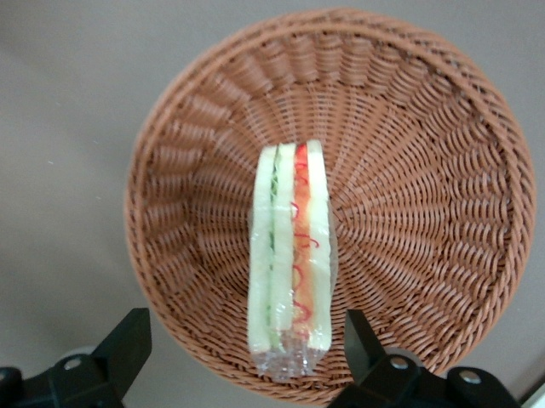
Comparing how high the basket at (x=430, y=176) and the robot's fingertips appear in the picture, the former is higher.
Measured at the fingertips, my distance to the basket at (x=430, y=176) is 19.0 centimetres.
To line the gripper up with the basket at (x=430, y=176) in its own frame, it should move 13.9 centimetres to the right and 6.0 centimetres up.
